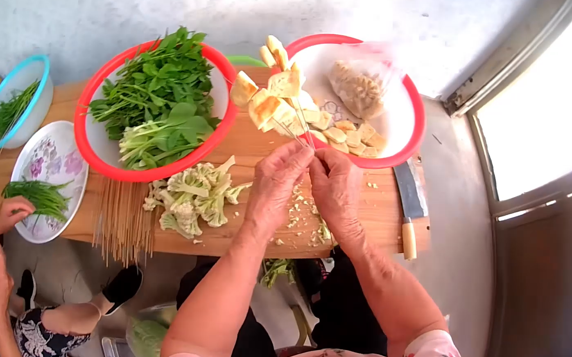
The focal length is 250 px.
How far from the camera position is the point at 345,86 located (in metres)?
0.593

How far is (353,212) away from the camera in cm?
30.4

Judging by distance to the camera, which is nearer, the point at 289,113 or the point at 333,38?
the point at 289,113

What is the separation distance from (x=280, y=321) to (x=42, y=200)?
80.3 centimetres

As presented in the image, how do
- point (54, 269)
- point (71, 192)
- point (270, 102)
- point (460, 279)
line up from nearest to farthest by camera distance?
1. point (270, 102)
2. point (71, 192)
3. point (54, 269)
4. point (460, 279)

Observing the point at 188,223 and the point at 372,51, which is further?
the point at 372,51

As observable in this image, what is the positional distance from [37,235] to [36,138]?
31.5 cm

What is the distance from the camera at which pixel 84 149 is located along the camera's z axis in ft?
1.241

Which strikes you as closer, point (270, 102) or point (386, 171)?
point (270, 102)

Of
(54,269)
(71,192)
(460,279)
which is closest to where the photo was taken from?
(71,192)

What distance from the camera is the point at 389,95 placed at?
0.549 metres

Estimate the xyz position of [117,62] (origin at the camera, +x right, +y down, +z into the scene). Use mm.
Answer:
(-377, -274, 437)

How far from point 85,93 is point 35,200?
0.353m

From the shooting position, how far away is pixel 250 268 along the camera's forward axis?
0.299 meters

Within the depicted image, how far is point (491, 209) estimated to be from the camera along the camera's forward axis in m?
0.979

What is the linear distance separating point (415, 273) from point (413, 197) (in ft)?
1.375

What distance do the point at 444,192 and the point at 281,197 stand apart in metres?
0.911

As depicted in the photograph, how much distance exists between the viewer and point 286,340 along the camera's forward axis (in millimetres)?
671

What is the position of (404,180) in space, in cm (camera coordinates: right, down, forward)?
(30.4, 0.3, 59.1)

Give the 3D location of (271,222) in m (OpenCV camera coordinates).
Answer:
(-0.017, 0.056, 0.312)

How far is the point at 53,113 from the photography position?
123.7cm

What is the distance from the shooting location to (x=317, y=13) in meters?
0.681

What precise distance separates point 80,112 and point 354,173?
1.807ft
